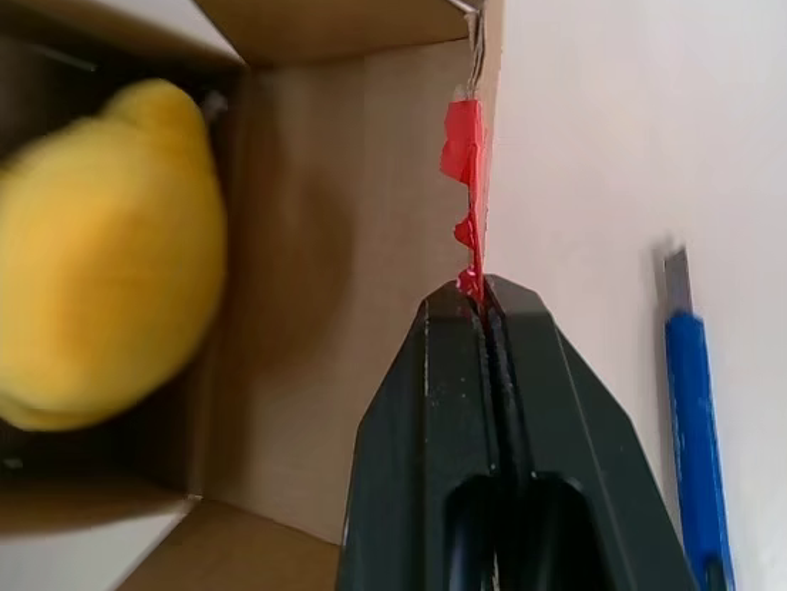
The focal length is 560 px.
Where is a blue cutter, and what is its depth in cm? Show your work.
Position in the image: (699, 443)
Edge pixels: (671, 423), (715, 418)
Size in pixels = sqrt((715 - 671)**2 + (423 - 418)**2) = 44 px
Actual size ~ 1.5 cm
Distance from the camera = focal length * actual size / size in pixels = 560 * 1.5 / 44 = 19.1 cm
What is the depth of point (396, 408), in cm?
6.3
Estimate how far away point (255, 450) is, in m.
0.187
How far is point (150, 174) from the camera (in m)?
0.160
